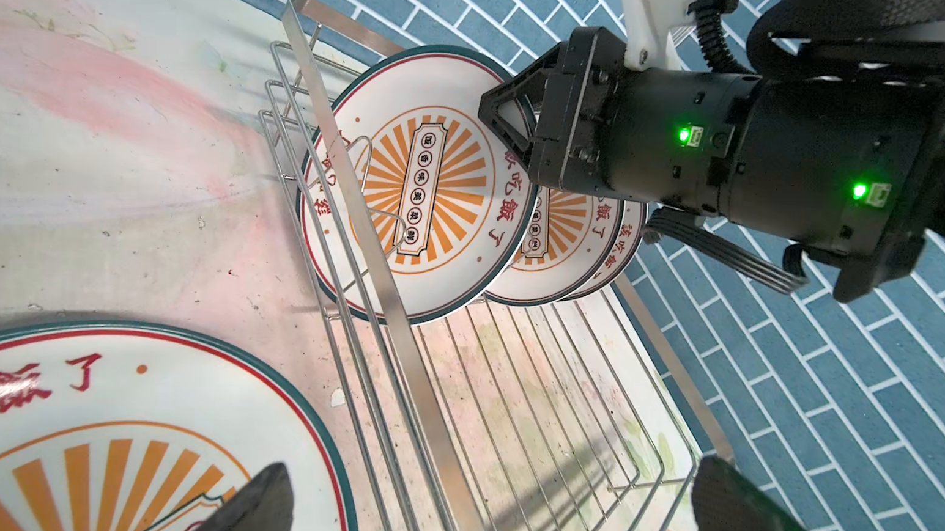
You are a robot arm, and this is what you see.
The axial distance from the jaws to the plate at (98, 431) is 6.2 cm.
I need to move sideways to line up with the plate at (98, 431), and the move is 16.5 cm to the left.
